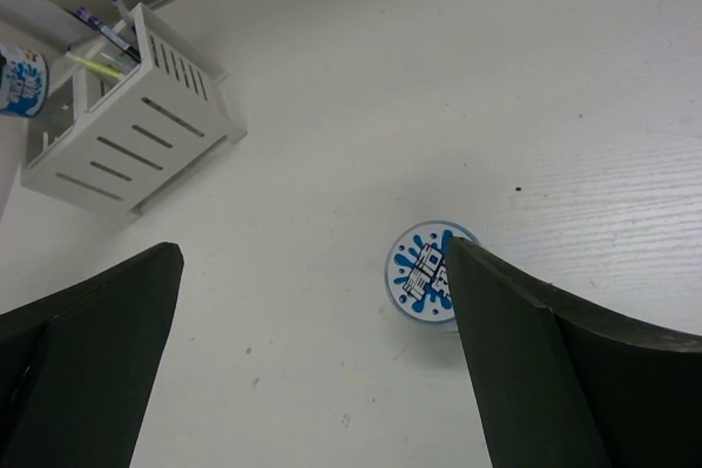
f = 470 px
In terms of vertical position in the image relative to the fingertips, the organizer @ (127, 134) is further up.
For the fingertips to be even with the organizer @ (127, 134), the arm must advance 24.9 centimetres.
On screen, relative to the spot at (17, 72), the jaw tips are lower.
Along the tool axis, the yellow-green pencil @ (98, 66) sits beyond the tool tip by 31.3 centimetres.
